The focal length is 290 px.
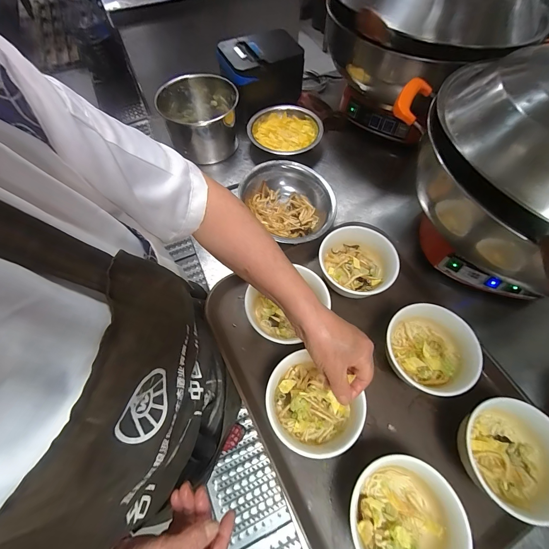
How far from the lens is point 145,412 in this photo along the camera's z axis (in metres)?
0.231

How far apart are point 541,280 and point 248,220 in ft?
1.267

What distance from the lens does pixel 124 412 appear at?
20.6cm

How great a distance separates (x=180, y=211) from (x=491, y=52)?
57.3cm

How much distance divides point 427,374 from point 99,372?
426 mm

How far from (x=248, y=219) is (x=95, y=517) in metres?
0.276

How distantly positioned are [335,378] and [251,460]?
1.035 metres

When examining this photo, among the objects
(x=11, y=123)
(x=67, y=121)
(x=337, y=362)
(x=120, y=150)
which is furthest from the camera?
(x=337, y=362)

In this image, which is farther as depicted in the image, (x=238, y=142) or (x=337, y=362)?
(x=238, y=142)

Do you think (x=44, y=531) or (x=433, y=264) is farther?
(x=433, y=264)

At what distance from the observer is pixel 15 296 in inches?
6.38

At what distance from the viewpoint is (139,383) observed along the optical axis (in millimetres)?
210

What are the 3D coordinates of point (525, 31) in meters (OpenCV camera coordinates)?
(0.425, -0.411, 0.490)

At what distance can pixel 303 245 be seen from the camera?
547mm

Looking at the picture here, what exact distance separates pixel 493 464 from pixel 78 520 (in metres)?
0.465

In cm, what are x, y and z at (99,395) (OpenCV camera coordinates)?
(-11.1, 7.6, 18.2)

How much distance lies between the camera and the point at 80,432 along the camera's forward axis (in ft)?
0.577

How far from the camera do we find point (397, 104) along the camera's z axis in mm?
441

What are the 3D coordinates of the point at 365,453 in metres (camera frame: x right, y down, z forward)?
(0.130, 0.255, 0.412)

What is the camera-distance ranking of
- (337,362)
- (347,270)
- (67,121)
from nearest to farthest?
1. (67,121)
2. (337,362)
3. (347,270)

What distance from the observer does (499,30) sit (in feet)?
1.525

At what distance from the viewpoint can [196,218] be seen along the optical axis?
31.5cm

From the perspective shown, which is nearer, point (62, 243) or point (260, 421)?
point (62, 243)
